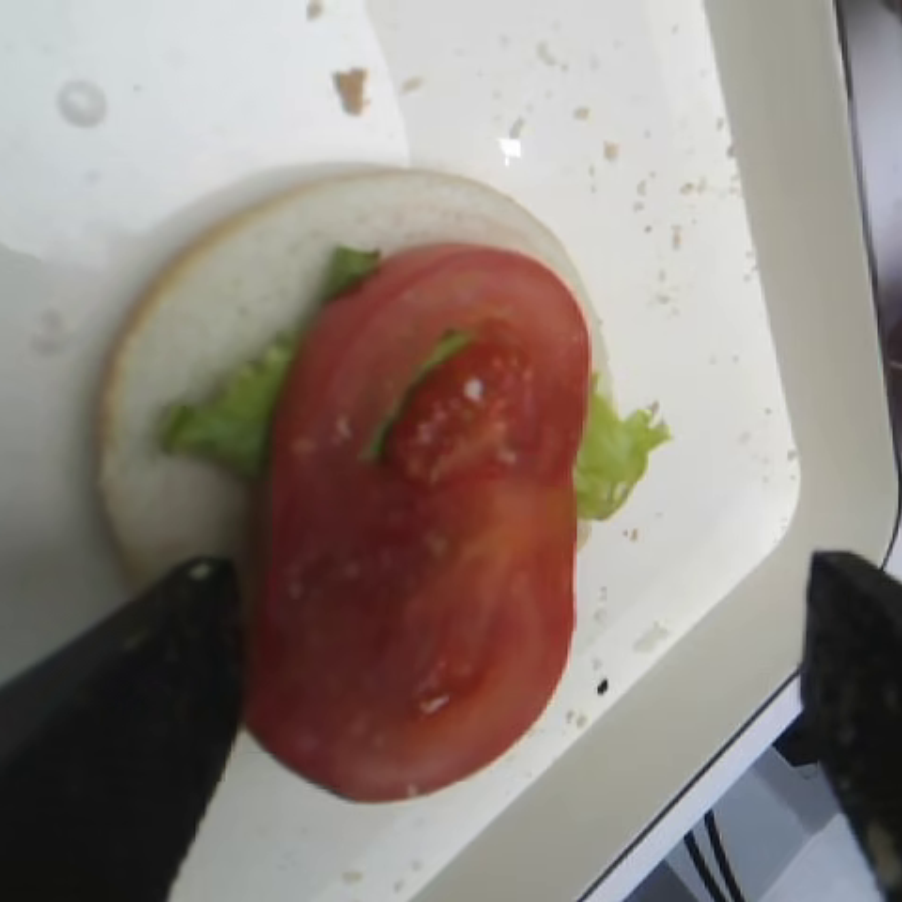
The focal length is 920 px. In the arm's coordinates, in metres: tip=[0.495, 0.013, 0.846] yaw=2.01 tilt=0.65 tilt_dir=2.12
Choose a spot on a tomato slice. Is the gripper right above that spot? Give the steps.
Tomato slice: pixel (425, 544)
Spot straight below the gripper: (417, 547)
Error right in the image ≈ 0.001 m
Error up in the image ≈ 0.000 m
Image right, in the arm's axes = (cos(yaw), sin(yaw)) = (cos(2.01), sin(2.01)) = (-0.425, 0.905)
Image up, in the arm's axes = (-sin(yaw), cos(yaw)) = (-0.905, -0.425)
Move = error right × image right + error up × image up = 0.001 × (-0.425, 0.905) + 0.000 × (-0.905, -0.425) = (0.000, 0.001) m
Goal = tip + move = (0.495, 0.013) + (0.000, 0.001) = (0.495, 0.014) m
Distance to move = √(0.000² + 0.001²) = 0.001 m
Lined up (within 0.02 m)? 0.001 < 0.02, so yes
